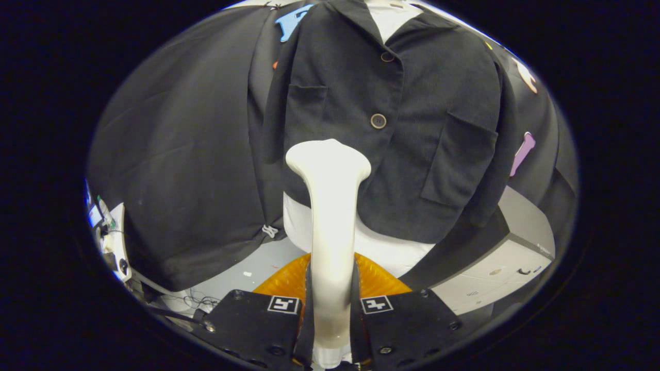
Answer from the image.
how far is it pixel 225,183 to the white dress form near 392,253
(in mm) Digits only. 830
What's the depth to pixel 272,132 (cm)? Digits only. 29.9
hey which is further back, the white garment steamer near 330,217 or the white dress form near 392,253 white dress form
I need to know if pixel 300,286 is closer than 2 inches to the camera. no
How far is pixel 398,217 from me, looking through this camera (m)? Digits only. 0.222
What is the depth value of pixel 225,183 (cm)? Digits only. 73.0
